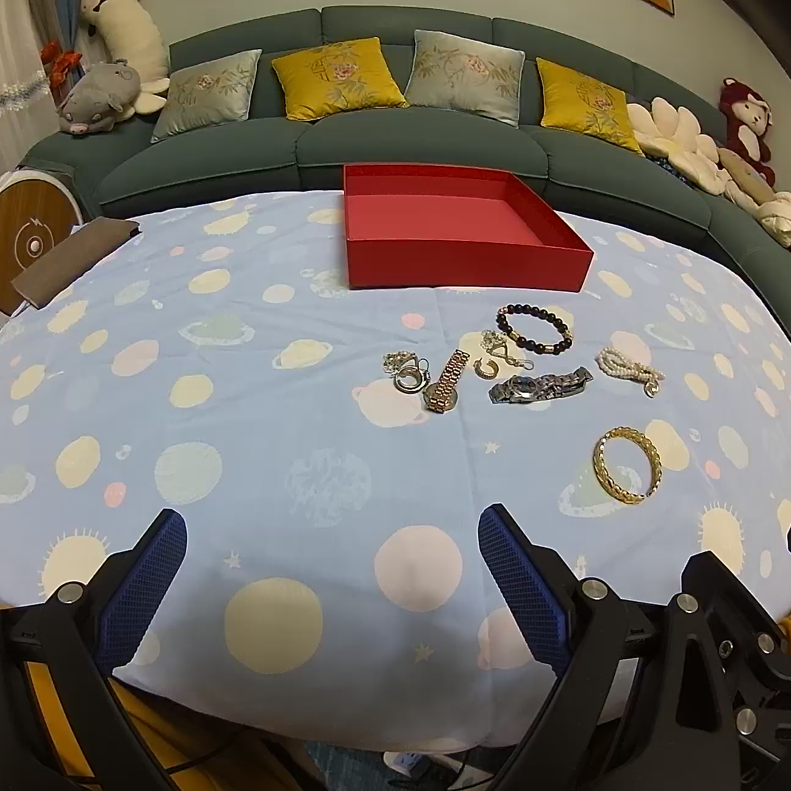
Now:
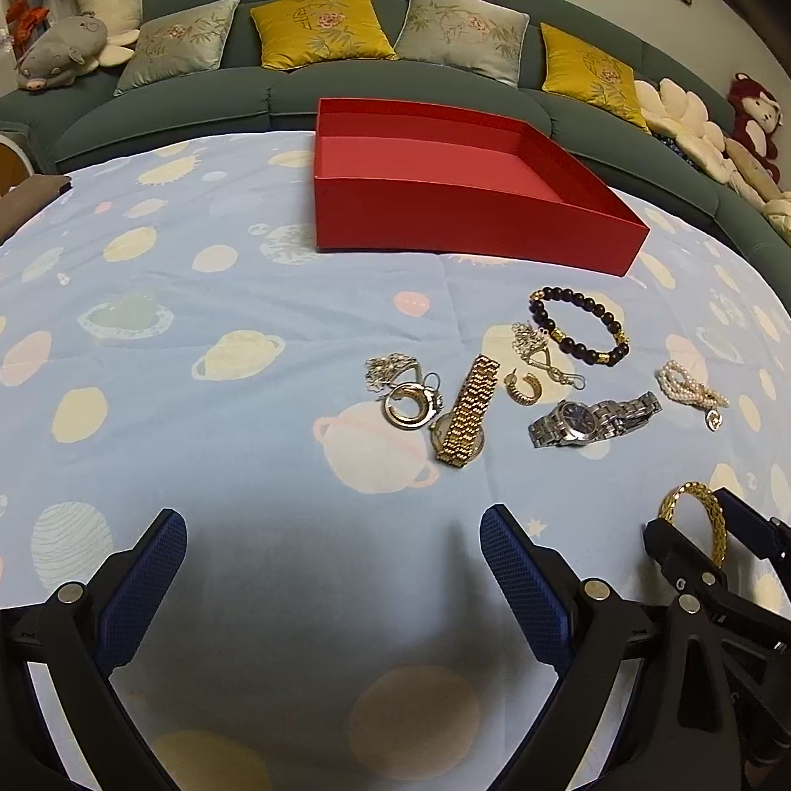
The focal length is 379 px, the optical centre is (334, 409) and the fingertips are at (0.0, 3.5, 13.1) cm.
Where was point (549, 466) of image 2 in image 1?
[503, 415]
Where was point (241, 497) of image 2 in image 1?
[308, 432]
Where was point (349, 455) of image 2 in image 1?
[373, 407]
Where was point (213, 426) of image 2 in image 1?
[289, 394]
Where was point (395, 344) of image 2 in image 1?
[402, 345]
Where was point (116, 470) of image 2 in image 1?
[223, 422]
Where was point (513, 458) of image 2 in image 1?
[478, 409]
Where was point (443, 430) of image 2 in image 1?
[431, 392]
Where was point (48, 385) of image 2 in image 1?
[161, 374]
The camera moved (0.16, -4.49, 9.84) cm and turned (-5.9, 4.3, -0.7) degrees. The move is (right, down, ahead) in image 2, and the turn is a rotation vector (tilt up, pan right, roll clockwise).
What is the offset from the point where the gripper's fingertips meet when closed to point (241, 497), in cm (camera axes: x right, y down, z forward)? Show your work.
In image 1: (308, 432)
Lens distortion: small
Without the rotation = (308, 432) rotated by (5.9, -4.3, 0.7) degrees = (279, 392)
Disparity in y = 392 - 497 = -105 px
Pixels from centre = 392 - 409 = -17 px
Depth = (focal length * move down - pixels from centre * move ahead) / disparity = (379 * (-4.49) - (-17) * 9.84) / (-105) = (-1701.71 - (-167.28)) / (-105) = -1534.43 / (-105) = 14.6 cm
Right of the camera ~ -3.7 cm
Down from the camera ~ 3.5 cm
Offset = (right, down, depth) - fingertips = (-3.7, 3.5, 14.6) - (0.0, 3.5, 13.1) = (-3.7, 0.0, 1.5) cm
Between the fingers? no
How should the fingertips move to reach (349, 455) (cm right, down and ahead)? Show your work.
In image 1: (373, 407)
Lens distortion: small
Without the rotation = (373, 407) rotated by (5.9, -4.3, 0.7) degrees = (345, 368)
Disparity in y = 368 - 455 = -87 px
Pixels from centre = 368 - 409 = -41 px
Depth = (focal length * move down - pixels from centre * move ahead) / disparity = (379 * (-4.49) - (-41) * 9.84) / (-87) = (-1701.71 - (-403.44)) / (-87) = -1298.27 / (-87) = 14.9 cm
Right of the camera = (x - centre x) * depth / focal length = (349 - 334) * 14.9 / 379 = 0.6 cm
Down from the camera = (y - centre y) * depth / focal length = (455 - 409) * 14.9 / 379 = 1.8 cm
Offset = (right, down, depth) - fingertips = (0.6, 1.8, 14.9) - (0.0, 3.5, 13.1) = (0.6, -1.7, 1.8) cm
Between the fingers? no
